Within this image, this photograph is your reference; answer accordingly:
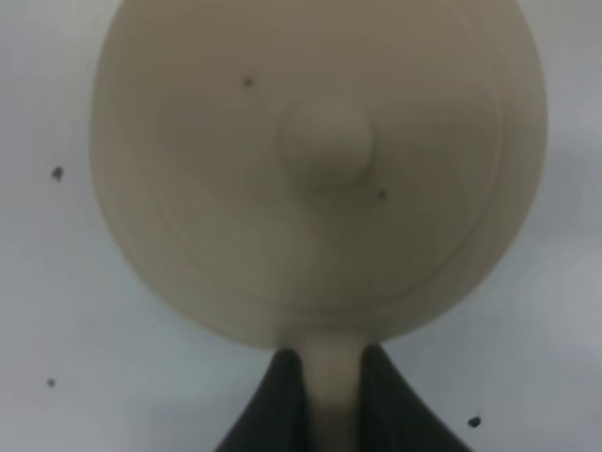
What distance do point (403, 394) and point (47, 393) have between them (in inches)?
4.66

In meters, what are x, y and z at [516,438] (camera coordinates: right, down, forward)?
(0.073, 0.073, 0.199)

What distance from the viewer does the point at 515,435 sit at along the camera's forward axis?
0.651 ft

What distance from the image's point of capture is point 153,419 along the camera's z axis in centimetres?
17.5

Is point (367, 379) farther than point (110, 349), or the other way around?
point (110, 349)

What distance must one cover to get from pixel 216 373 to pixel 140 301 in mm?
32

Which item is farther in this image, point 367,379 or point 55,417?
point 55,417

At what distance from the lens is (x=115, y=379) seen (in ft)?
0.557

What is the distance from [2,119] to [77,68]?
0.024m

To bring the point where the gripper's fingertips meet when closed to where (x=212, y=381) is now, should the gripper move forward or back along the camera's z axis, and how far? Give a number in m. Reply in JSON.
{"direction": "forward", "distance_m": 0.053}

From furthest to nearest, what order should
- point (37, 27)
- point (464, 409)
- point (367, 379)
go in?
point (464, 409)
point (37, 27)
point (367, 379)

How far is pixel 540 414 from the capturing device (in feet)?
0.650

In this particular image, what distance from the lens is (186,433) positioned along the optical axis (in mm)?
177

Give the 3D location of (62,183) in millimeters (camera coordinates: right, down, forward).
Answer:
(-65, -12, 155)

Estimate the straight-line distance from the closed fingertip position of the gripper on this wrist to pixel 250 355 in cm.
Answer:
5.5

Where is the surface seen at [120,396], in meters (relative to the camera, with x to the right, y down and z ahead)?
(-0.054, 0.050, 0.171)

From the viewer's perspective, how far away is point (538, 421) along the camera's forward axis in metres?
0.198

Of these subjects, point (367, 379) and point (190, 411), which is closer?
point (367, 379)

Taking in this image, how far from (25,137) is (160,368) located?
2.93 inches

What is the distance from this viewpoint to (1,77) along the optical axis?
0.148 m

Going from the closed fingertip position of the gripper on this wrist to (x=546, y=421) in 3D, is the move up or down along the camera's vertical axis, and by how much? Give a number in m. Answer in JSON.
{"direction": "down", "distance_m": 0.037}

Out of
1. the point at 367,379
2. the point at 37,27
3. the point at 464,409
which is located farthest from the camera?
the point at 464,409

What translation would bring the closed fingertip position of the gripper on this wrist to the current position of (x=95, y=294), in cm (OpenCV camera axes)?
(-6.1, -1.1, 4.3)

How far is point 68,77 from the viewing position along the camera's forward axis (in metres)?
0.150

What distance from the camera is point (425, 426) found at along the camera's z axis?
8.5 cm

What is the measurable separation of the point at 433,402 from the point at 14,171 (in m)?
0.145

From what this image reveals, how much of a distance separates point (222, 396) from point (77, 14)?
114 mm
